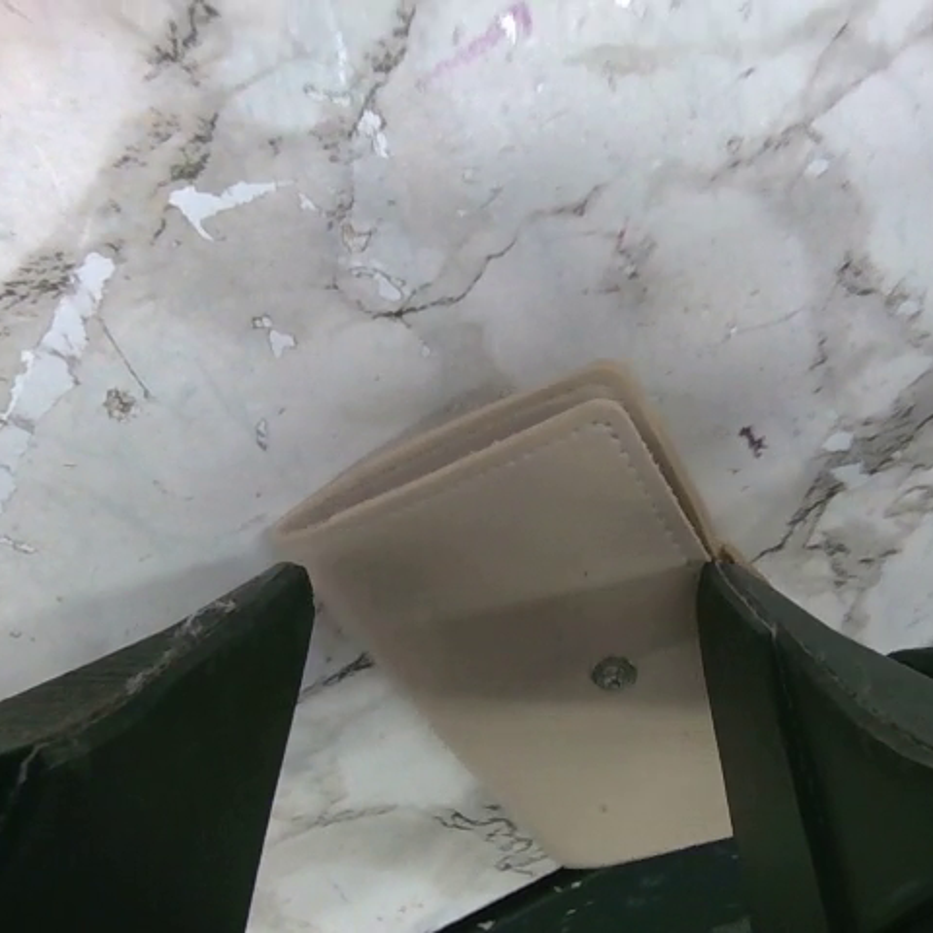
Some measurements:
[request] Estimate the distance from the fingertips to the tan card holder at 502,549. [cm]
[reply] It measures 0.6 centimetres.
